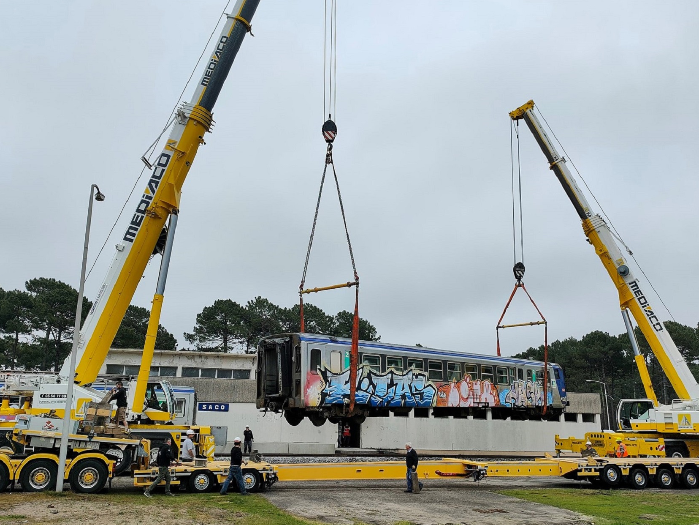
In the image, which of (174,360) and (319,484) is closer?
(319,484)

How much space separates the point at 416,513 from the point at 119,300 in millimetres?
9770

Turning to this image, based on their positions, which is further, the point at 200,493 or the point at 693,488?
the point at 693,488

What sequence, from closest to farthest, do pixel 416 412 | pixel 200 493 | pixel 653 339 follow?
pixel 200 493
pixel 653 339
pixel 416 412

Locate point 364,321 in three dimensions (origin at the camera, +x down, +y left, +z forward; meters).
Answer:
(7.39, -1.87, 73.24)

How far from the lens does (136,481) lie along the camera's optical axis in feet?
45.2

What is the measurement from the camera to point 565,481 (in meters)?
20.4

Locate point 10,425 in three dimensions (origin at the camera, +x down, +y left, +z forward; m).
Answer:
(5.18, 10.80, 18.82)

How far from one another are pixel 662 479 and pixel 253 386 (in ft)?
66.4

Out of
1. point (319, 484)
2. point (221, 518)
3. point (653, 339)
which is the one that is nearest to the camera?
point (221, 518)

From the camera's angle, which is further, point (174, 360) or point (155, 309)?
point (174, 360)

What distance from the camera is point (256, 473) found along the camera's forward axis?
1460 cm

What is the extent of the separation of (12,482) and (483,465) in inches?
473

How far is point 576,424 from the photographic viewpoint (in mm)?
40364

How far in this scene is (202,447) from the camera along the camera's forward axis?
758 inches

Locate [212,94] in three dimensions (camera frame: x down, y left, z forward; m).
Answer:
(-4.86, 3.98, 17.27)

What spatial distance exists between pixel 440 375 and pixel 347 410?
5379mm

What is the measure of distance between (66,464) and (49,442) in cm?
89

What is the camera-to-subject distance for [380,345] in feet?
67.5

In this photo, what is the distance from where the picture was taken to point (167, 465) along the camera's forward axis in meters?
13.5

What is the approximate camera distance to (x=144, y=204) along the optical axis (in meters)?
16.7

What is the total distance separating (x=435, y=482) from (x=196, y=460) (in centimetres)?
788

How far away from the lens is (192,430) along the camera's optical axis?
61.2 feet
